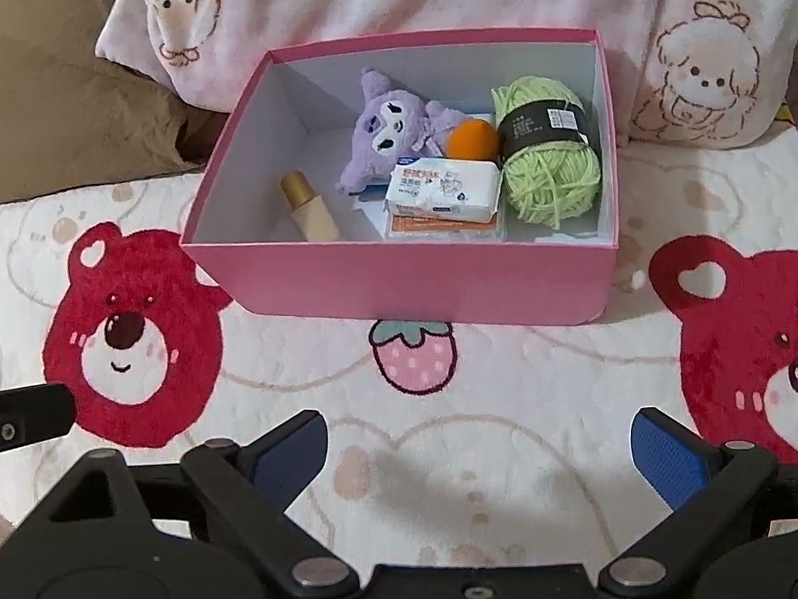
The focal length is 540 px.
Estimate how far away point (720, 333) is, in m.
0.359
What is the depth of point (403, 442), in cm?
35.0
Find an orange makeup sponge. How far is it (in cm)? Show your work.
Location: (474, 139)
Edges: (447, 139), (498, 139)
Span in pixels = 498 - 447 = 51 px
Real span ≈ 3.9 cm
Distance = focal length × real span / span in pixels = 540 × 3.9 / 51 = 41.3 cm
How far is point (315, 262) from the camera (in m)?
0.326
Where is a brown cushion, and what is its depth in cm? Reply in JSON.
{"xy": [34, 116], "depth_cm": 44.6}
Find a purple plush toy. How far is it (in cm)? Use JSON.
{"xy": [395, 126], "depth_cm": 41.4}
